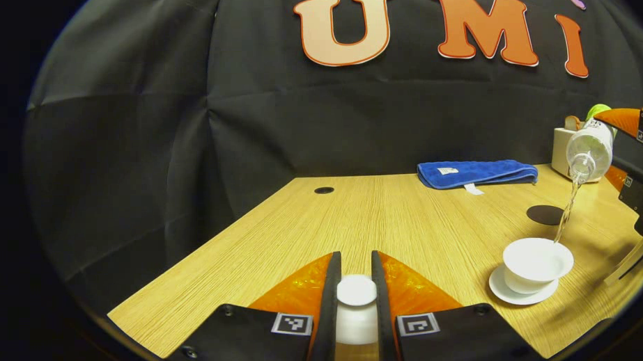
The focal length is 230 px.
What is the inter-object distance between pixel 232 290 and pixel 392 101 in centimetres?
64.7

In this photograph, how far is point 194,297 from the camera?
21.9 centimetres

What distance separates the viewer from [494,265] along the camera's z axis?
8.63 inches

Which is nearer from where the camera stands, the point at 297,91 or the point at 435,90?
the point at 435,90

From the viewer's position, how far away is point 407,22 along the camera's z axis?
470 millimetres

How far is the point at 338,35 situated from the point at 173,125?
59.8cm

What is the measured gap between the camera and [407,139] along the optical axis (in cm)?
63.5

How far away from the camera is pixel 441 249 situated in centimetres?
30.0

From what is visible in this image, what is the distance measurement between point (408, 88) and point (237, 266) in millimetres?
650

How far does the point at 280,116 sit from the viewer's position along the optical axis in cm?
69.7

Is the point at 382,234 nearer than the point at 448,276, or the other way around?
the point at 448,276

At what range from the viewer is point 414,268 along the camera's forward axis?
269mm

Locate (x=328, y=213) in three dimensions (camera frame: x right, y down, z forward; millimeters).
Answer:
(14, 84, 497)

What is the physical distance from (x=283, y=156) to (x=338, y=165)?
0.643 feet

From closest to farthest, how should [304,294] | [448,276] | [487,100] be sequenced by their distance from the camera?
[304,294] → [448,276] → [487,100]

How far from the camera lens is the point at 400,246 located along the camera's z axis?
33.0 cm

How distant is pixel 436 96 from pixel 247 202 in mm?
761

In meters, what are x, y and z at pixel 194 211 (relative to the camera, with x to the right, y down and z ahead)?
(-0.420, 0.122, 0.640)

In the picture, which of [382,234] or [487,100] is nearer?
[382,234]

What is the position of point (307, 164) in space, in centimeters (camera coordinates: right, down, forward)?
(-4.8, -6.1, 75.9)

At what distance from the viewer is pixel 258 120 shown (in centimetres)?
69.8

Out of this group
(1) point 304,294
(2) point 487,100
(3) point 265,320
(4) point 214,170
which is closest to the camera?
(3) point 265,320

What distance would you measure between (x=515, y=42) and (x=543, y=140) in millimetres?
414
